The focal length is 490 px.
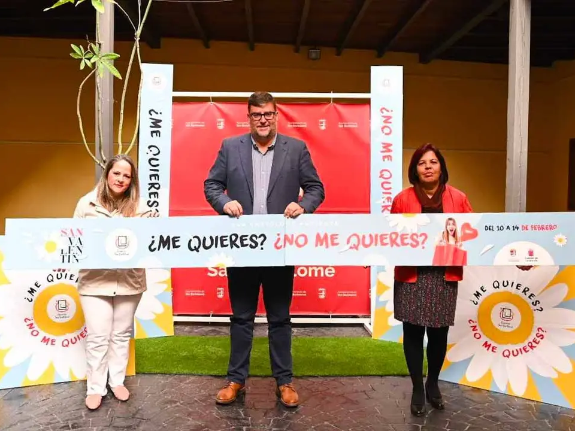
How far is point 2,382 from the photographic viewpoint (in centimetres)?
277

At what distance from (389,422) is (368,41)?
19.2ft

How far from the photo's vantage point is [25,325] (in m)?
2.77

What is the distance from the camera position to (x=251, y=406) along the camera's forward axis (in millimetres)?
2617

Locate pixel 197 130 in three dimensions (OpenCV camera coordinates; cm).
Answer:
(-78, -74, 423)

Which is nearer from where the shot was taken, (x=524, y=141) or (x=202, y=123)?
(x=524, y=141)

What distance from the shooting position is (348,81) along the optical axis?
291 inches

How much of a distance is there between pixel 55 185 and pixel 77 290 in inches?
188

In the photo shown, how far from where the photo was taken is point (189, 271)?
171 inches

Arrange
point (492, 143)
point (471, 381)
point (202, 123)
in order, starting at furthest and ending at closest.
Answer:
point (492, 143) > point (202, 123) > point (471, 381)

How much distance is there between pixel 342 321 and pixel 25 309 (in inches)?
100

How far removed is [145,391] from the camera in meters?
2.80

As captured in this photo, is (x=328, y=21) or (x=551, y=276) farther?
(x=328, y=21)

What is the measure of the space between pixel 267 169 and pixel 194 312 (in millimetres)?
2290

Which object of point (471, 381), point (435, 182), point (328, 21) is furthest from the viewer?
point (328, 21)

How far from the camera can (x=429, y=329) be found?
2.53m

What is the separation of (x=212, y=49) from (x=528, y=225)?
5.79 metres

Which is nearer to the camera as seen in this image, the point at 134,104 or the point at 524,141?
the point at 524,141

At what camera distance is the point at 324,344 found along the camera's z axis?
12.4ft

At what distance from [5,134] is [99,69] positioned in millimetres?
4843

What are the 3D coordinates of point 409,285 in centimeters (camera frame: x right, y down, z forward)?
(60, 35, 242)

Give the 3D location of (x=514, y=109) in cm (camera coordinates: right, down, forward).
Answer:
(142, -66, 308)

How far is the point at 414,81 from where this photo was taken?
764 cm
